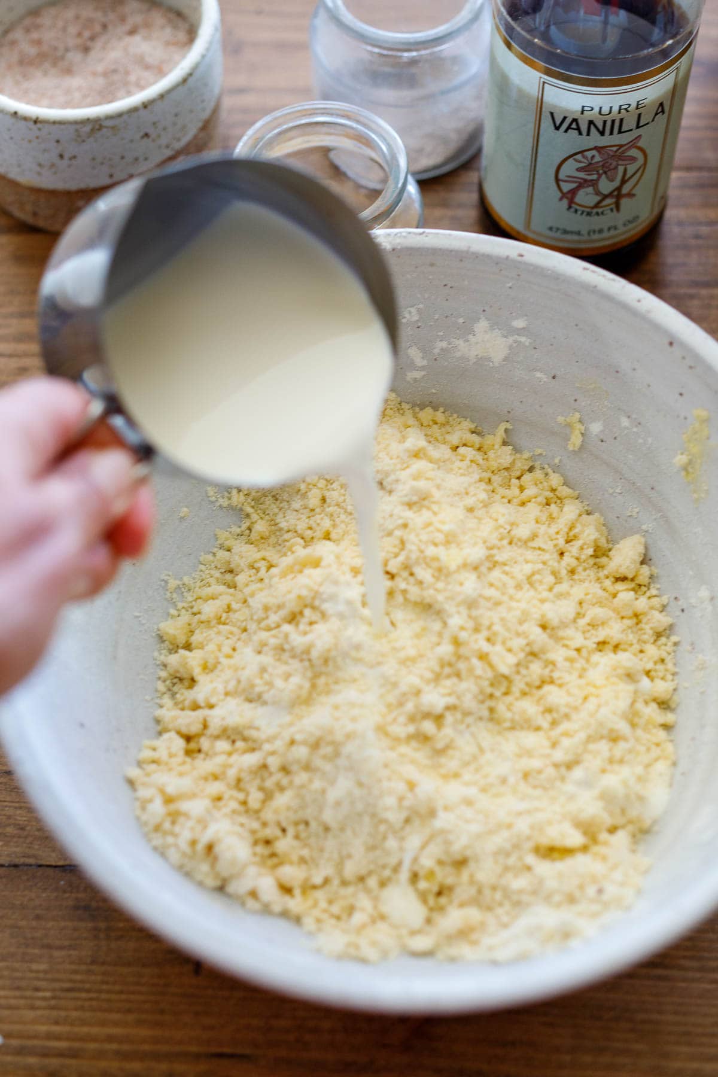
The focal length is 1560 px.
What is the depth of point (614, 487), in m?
0.507
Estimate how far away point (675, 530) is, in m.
0.488
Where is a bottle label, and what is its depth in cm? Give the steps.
Pixel: (578, 150)
Edge pixels: (483, 165), (677, 134)
Size in pixels = sqrt((677 - 483)**2 + (165 - 134)**2) = 196 px
Real size ~ 6.6 cm
Depth = focal length * real size / size in pixels = 1560 * 6.6 / 196 = 52.5 cm
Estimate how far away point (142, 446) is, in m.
0.404
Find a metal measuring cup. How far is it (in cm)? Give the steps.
Pixel: (154, 242)
Edge pixels: (41, 322), (332, 193)
Size in pixels = sqrt((332 - 41)**2 + (322 - 193)**2) = 318 px
Real size ~ 8.2 cm
Depth = focal length * real size / size in pixels = 1560 * 8.2 / 318 = 40.2 cm
